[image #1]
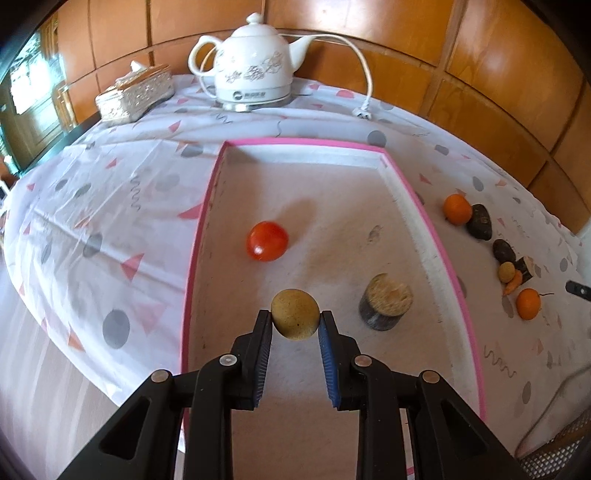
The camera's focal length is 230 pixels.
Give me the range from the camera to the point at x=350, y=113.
36.7 centimetres
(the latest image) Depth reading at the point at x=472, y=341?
11.6 centimetres
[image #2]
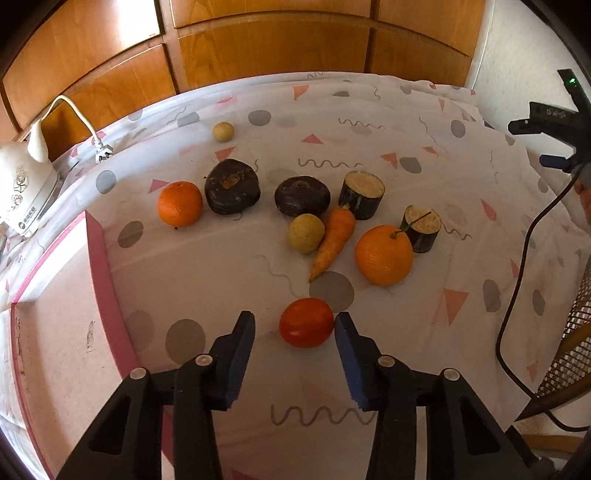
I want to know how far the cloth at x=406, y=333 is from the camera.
13.2 centimetres
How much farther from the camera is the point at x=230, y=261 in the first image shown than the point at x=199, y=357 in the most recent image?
9.4 centimetres
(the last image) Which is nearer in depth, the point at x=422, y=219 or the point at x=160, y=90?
The point at x=422, y=219
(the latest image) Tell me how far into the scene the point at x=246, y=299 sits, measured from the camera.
14.6 centimetres
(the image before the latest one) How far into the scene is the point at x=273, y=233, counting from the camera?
15.7 centimetres
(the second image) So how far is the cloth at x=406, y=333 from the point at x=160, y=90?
49.5 centimetres
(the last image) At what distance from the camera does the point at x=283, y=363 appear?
12.5 centimetres
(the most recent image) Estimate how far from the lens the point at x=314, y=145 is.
24.0 centimetres
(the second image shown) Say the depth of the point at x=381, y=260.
13.4 centimetres
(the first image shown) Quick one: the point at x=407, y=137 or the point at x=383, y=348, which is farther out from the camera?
The point at x=407, y=137
